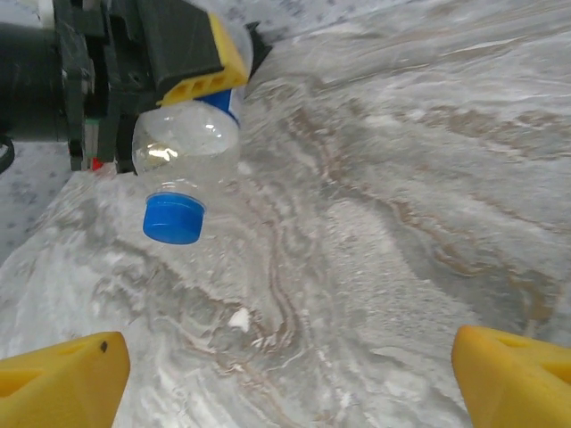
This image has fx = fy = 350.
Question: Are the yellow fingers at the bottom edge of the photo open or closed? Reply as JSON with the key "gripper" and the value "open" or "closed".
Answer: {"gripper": "open"}

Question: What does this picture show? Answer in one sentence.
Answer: A black and yellow robot gripper holds a clear bottle with a blue cap over a grey and brown marbled surface, while two yellow gripper fingers show at the bottom corners.

Question: What's the distance to the blue cap at (174, 218) from the camera position? (Unit: centimeters)
Answer: 17.9

Question: What's the distance from my viewpoint to the point at (383, 309)? (Unit: centimeters)
Answer: 22.8

